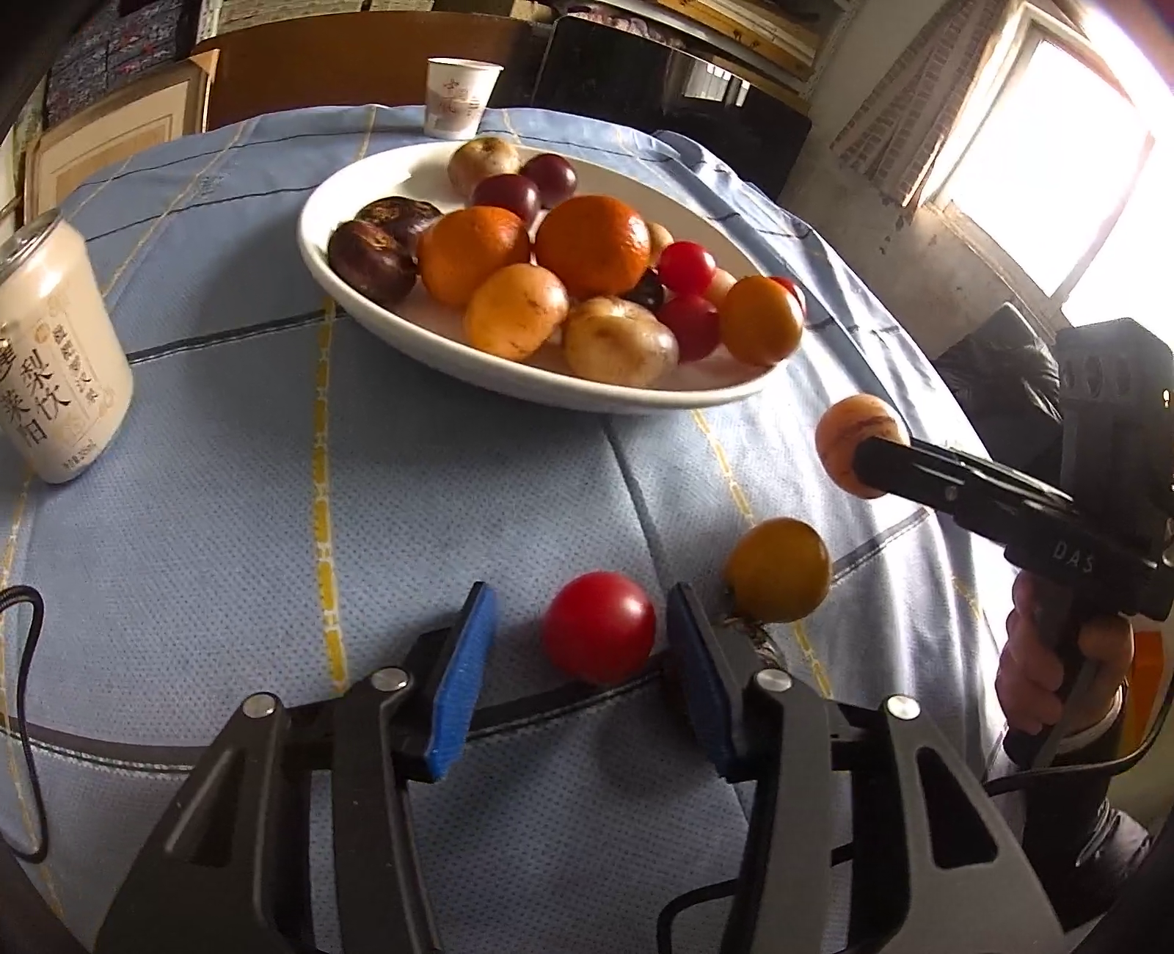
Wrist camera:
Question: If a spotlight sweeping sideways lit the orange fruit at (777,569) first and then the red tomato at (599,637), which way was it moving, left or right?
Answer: left

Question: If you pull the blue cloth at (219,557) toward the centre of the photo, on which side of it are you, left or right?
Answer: right

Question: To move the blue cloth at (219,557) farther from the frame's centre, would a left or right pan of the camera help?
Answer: right

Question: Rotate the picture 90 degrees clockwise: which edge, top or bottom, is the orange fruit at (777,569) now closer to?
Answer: bottom

